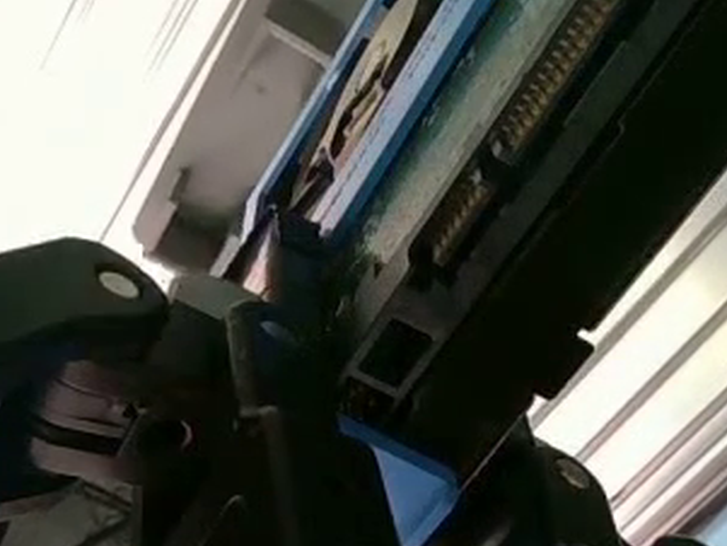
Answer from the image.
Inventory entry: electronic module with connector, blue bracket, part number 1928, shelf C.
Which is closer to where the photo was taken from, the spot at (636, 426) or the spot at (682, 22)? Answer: spot at (682, 22)
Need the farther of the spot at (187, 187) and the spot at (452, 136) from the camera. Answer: spot at (187, 187)
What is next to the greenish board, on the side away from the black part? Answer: A blue strip
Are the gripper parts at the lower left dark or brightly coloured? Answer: They are mostly dark.
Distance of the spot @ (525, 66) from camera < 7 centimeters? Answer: No
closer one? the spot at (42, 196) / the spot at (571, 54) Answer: spot at (571, 54)
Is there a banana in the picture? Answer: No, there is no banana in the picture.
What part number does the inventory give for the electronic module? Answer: The part number given is 1928.
